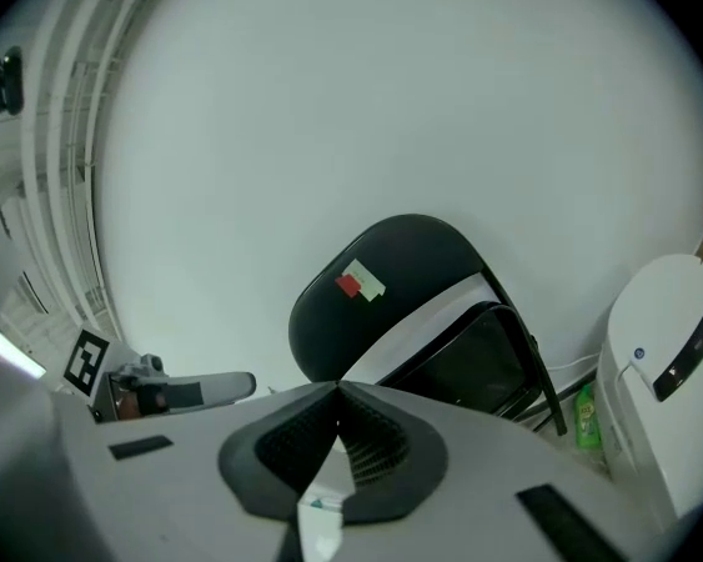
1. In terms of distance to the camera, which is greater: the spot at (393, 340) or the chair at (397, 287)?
The spot at (393, 340)
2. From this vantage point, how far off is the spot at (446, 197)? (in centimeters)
~34.5 centimeters
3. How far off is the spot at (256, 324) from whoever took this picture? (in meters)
~0.610 meters
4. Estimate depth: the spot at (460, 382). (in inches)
~15.6 inches
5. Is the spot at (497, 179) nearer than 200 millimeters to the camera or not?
No
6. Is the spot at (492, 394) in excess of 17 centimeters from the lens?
Yes
